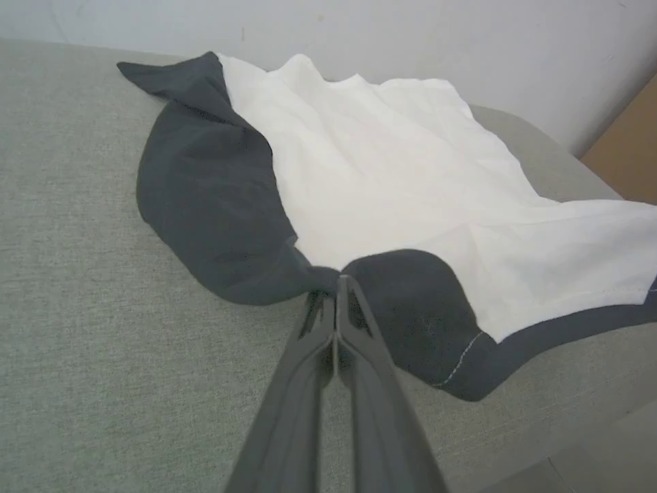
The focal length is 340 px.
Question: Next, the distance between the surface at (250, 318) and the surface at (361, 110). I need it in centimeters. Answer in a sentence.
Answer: Between the surface at (250, 318) and the surface at (361, 110), the distance is 27.8 cm.

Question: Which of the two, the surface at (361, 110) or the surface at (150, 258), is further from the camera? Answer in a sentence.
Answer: Of the surface at (361, 110) and the surface at (150, 258), the more distant from the viewpoint is the surface at (361, 110).

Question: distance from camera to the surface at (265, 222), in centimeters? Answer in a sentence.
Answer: Looking through the camera, the surface at (265, 222) is about 22.1 cm away.

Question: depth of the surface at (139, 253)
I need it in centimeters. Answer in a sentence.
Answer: The distance between the lens and the surface at (139, 253) is 20.5 cm.

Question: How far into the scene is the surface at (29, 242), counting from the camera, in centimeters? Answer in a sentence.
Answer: The distance between the lens and the surface at (29, 242) is 19.2 cm.

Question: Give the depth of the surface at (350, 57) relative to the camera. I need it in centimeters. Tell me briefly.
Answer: The surface at (350, 57) sits 60.2 cm from the camera.

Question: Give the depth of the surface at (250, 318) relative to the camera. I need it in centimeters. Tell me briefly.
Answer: The depth of the surface at (250, 318) is 20.3 cm.

